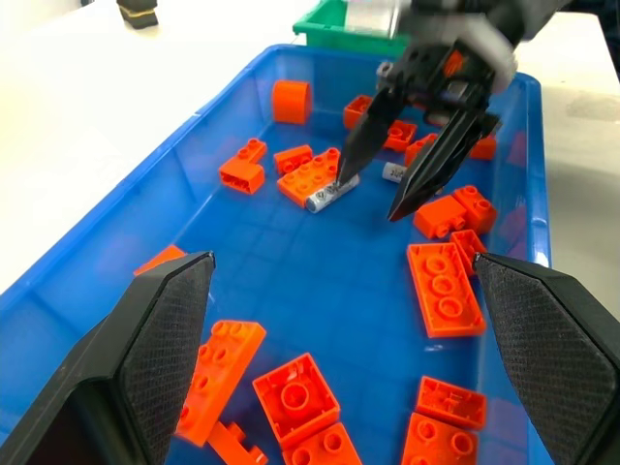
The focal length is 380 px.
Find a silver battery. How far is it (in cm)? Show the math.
Position in the image: (332, 191)
Opposite edges: (306, 208), (359, 176)
Span in pixels = √((359 − 306)² + (208 − 176)²) = 62 px
Physical span ≈ 4.7 cm
Depth = focal length × physical span ÷ span in pixels = 380 × 4.7 ÷ 62 = 28.8 cm
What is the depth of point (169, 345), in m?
0.073
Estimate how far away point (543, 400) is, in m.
0.073
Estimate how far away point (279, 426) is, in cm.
16.4
